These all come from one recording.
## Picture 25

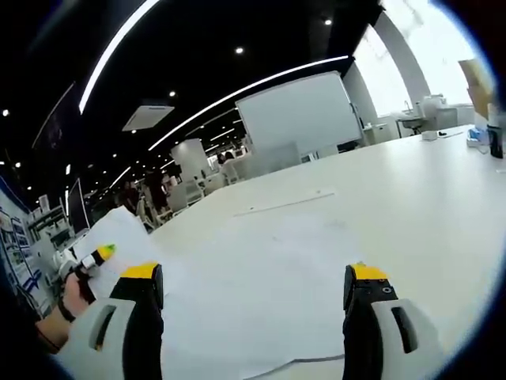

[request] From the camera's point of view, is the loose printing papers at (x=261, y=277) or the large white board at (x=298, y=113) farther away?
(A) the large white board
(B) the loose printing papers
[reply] (A)
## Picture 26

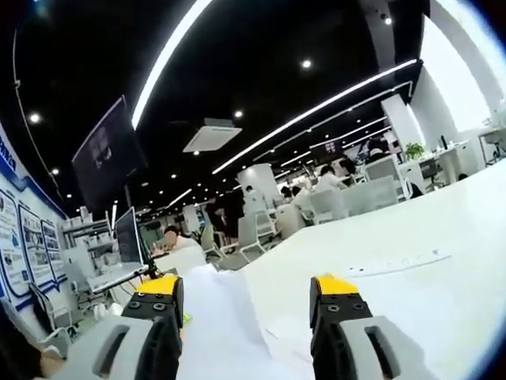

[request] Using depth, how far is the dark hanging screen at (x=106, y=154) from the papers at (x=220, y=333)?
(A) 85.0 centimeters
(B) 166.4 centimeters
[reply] (A)
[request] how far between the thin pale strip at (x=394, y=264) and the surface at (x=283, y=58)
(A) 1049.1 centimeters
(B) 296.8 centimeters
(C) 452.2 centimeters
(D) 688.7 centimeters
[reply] (B)
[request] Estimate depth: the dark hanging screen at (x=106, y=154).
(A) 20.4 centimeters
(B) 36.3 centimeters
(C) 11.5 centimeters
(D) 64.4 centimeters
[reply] (D)
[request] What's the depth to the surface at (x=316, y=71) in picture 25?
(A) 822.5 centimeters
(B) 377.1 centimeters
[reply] (B)
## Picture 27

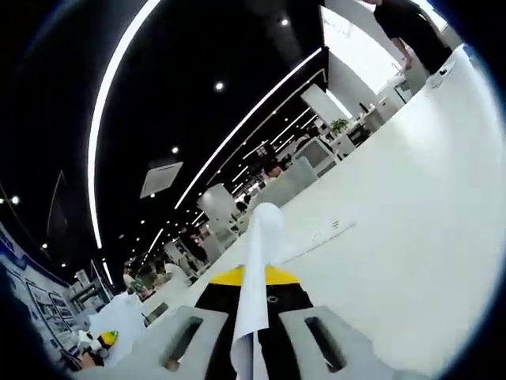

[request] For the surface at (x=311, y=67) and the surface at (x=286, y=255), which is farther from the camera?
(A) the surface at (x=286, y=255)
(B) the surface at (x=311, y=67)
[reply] (B)
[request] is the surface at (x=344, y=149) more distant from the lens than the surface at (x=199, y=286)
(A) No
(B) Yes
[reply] (B)
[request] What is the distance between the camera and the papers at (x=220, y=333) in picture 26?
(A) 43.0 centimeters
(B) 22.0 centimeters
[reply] (B)
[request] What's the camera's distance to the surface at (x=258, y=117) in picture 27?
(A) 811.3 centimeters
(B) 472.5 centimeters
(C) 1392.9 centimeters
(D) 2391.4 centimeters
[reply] (B)
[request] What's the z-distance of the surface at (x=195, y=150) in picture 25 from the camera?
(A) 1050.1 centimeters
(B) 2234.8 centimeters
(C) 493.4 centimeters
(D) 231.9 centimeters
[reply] (C)
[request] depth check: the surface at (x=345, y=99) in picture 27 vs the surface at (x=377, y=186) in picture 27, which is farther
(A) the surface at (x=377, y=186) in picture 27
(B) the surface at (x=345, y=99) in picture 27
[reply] (B)
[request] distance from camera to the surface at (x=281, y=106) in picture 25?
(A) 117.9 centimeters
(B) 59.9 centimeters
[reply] (A)
